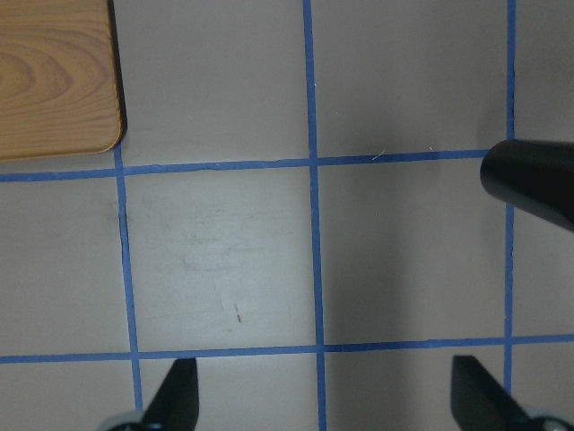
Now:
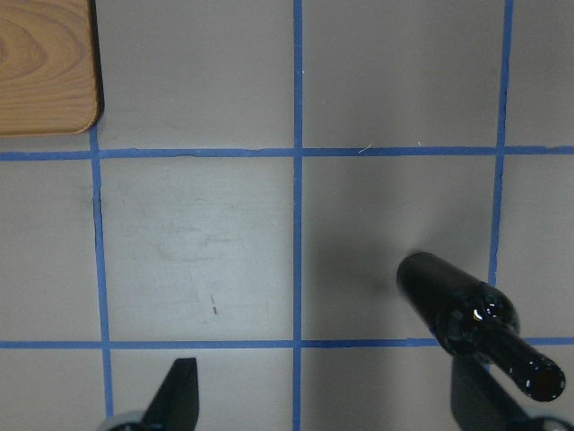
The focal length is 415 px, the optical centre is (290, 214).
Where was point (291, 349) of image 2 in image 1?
[314, 354]
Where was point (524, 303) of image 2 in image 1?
[541, 300]
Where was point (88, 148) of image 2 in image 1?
[113, 166]
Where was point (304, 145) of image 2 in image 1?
[319, 155]
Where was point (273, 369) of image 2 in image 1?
[298, 374]
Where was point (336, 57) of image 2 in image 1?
[347, 70]
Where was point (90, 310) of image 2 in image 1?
[118, 322]
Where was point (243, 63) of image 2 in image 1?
[258, 79]
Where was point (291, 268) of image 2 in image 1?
[311, 275]
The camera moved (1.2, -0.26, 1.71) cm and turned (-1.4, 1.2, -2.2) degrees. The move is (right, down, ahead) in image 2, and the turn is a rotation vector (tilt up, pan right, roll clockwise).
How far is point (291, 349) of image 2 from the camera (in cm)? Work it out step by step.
In image 1: (314, 354)
Lens distortion: small
Without the rotation = (314, 354) rotated by (1.4, -1.2, 2.2) degrees = (300, 343)
Parallax in x = 300 − 291 = 9 px, too small to triangulate
Estimated depth ≈ 52.5 cm
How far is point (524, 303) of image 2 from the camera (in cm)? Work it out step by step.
In image 1: (541, 300)
Lens distortion: small
Without the rotation = (541, 300) rotated by (1.4, -1.2, 2.2) degrees = (525, 298)
Parallax in y = 298 − 303 = -5 px, too small to triangulate
Estimated depth ≈ 51.9 cm
